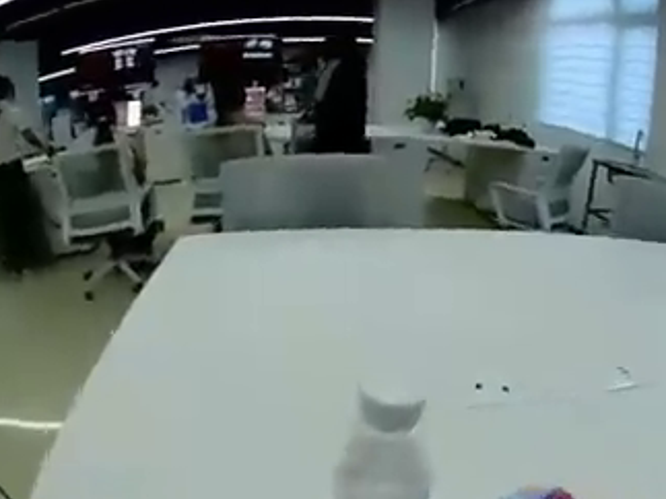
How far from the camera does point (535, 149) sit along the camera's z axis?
3.016 meters

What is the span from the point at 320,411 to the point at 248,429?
0.260 ft

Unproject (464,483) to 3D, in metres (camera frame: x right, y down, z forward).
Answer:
(0.119, 0.206, 0.336)

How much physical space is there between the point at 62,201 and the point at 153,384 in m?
2.191

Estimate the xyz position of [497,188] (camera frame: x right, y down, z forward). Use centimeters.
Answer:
(100.0, -40.1, 253.8)

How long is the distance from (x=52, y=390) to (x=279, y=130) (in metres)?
2.256

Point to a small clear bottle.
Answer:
(380, 481)

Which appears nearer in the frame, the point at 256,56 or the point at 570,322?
the point at 570,322

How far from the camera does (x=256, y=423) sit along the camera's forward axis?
0.414 meters

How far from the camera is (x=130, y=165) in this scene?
7.337ft

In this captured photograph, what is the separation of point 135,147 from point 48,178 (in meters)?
0.984

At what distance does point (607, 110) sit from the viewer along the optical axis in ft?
10.128

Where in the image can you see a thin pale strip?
(551, 388)

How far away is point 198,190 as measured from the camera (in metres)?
2.433

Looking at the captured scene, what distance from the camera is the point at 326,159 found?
107.8 cm

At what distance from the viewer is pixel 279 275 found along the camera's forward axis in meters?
0.759

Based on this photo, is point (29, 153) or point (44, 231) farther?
point (44, 231)

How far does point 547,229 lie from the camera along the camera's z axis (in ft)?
7.713

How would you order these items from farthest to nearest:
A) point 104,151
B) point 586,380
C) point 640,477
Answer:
point 104,151
point 586,380
point 640,477
